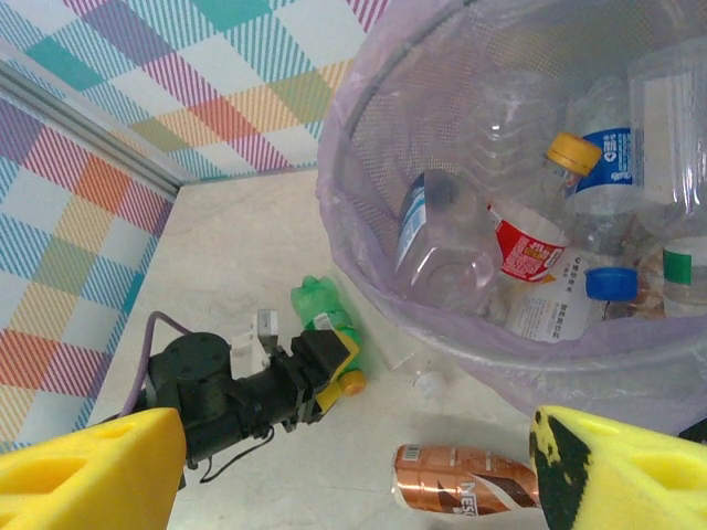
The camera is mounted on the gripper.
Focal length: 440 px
Q1. In terms of depth, which comes first from the camera: the bin at 345,248 or point 537,32?
A. the bin at 345,248
B. point 537,32
A1. A

Q2. How far apart, point to point, are point 479,412 and the bin at 345,248?
A. 6.7 centimetres
B. 13.9 centimetres
C. 28.7 centimetres
D. 59.4 centimetres
A2. C

Q3. point 99,103 vs point 643,70, which is further away
A. point 643,70
B. point 99,103
A3. B

Q4. Say how far point 643,70 is from point 319,509.
A. 30.4 centimetres
B. 51.6 centimetres
A4. B

Q5. What is the distance between the camera and point 479,412?
A. 97.8 centimetres
B. 66.2 centimetres
C. 44.8 centimetres
A5. C

